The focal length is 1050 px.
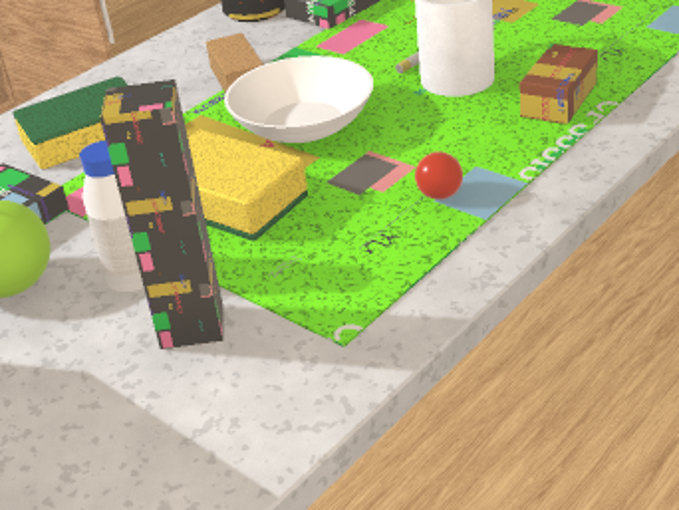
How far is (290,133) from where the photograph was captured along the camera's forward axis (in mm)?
907

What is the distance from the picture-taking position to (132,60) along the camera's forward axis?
3.716 feet

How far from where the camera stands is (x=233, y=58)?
1.032 metres

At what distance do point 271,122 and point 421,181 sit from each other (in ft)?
0.666

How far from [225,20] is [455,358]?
60.8 centimetres

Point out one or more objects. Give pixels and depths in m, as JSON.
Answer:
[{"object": "box", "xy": [558, 84], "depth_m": 0.911}]

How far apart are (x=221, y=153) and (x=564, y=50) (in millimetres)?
334

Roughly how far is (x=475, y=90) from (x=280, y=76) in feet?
0.610

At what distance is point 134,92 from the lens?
0.653 m

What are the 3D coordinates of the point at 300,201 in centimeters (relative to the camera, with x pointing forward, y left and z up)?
(86.8, 3.2, 4.4)

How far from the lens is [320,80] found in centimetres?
100.2

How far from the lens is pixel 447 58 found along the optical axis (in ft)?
3.165

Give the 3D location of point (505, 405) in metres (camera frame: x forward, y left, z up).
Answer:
(1.872, -0.290, -0.263)

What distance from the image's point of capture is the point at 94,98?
0.995 metres

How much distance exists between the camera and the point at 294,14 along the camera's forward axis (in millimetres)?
1163
